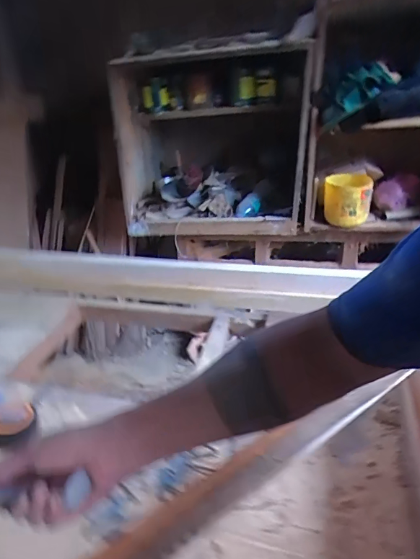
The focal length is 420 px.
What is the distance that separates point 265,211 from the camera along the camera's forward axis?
1848 mm

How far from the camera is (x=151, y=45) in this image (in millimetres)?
1676

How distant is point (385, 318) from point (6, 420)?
0.607m

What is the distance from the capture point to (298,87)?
178.0cm

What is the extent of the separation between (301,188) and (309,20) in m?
0.630

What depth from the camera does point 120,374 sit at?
6.764ft

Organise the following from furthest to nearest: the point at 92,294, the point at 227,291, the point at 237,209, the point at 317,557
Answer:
1. the point at 237,209
2. the point at 92,294
3. the point at 227,291
4. the point at 317,557

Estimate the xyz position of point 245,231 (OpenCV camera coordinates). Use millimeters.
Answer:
(148, -203, 1760)

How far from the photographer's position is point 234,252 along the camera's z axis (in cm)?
213.1

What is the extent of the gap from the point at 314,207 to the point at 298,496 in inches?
51.27

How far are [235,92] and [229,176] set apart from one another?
361mm

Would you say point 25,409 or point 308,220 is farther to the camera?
point 308,220

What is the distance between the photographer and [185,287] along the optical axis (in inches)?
37.85

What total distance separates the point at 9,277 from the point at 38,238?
4.499 ft

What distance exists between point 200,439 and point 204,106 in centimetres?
155.3

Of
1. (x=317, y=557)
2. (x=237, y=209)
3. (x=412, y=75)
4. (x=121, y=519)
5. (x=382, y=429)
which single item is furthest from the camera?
(x=237, y=209)

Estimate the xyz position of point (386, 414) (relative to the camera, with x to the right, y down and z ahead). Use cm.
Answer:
(28.8, 22.1, 67.9)

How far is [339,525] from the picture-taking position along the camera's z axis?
520mm

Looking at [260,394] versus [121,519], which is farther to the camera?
[121,519]

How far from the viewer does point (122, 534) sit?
545 millimetres

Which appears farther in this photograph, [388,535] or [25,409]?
[25,409]

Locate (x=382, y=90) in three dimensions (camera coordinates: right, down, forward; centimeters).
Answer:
(59.2, -65.2, 143.1)

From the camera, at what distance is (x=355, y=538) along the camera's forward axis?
50.6 cm
